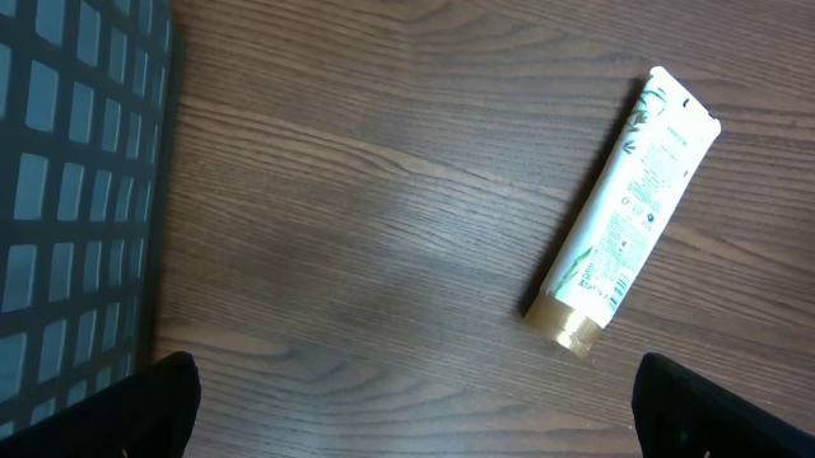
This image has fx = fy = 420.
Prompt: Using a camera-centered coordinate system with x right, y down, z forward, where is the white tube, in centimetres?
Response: 18.3, -6.9, 28.5

